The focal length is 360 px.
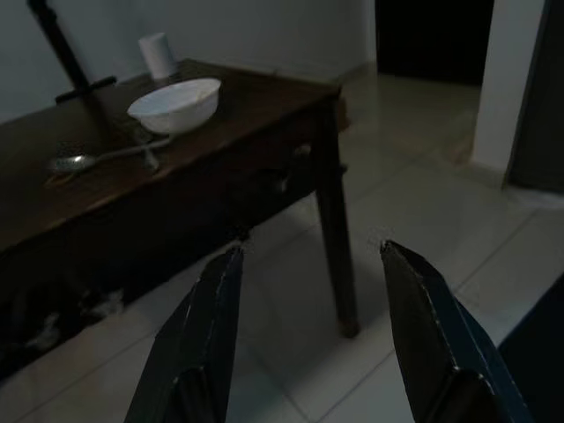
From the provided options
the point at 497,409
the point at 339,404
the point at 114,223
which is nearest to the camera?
the point at 497,409

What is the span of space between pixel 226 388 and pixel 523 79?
1348mm

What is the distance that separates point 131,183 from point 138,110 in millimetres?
181

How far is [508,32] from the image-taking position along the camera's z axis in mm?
1079

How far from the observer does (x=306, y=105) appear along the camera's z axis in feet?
1.84

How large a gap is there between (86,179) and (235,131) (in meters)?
0.22

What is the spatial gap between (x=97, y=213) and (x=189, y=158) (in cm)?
13.5

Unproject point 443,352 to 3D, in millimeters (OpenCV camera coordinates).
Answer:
(31, 28, 71)

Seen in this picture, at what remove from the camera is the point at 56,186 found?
0.49m

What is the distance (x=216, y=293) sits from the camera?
0.08 m

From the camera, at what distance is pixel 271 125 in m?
0.54

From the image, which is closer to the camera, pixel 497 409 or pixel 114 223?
pixel 497 409

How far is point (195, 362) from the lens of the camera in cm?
6.8

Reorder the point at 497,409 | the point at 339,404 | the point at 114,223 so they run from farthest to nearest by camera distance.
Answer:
the point at 339,404 → the point at 114,223 → the point at 497,409

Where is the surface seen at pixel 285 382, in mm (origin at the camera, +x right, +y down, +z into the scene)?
(1, 433, 907)

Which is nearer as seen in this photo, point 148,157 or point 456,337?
point 456,337

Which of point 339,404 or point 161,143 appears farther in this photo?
point 339,404

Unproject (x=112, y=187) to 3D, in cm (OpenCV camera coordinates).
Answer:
(-22.2, -3.0, 46.1)

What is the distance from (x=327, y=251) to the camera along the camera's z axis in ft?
2.58

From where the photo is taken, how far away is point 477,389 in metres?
0.07

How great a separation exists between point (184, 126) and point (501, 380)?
1.822ft

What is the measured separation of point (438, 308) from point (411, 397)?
0.03 m

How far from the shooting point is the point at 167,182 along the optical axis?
1.573ft
